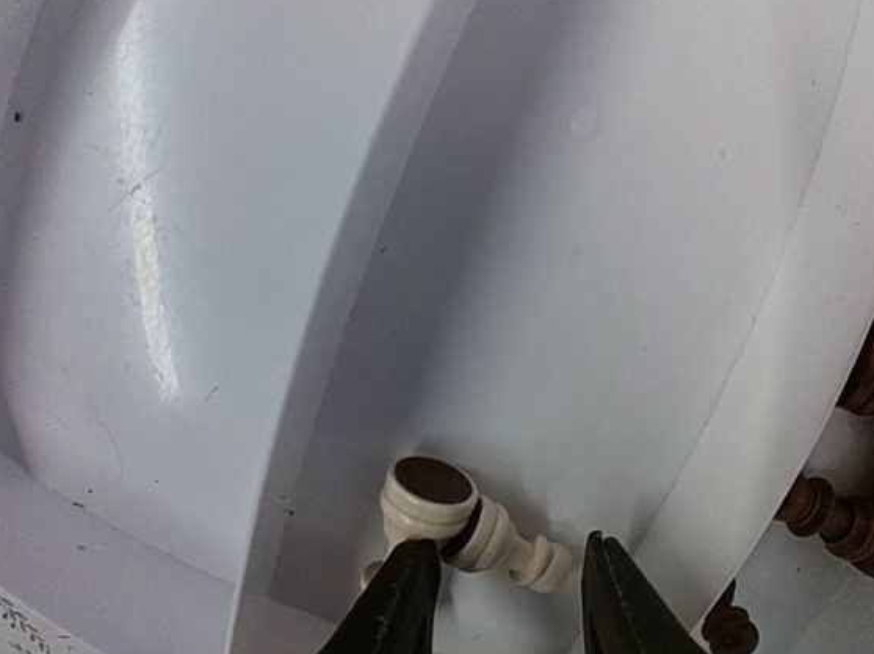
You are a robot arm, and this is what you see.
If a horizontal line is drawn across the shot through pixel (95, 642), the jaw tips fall above it.
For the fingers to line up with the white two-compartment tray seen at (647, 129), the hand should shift 2.7 cm right.
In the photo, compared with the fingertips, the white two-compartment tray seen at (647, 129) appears higher.
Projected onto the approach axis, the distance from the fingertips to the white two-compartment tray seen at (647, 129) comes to 3.6 cm.
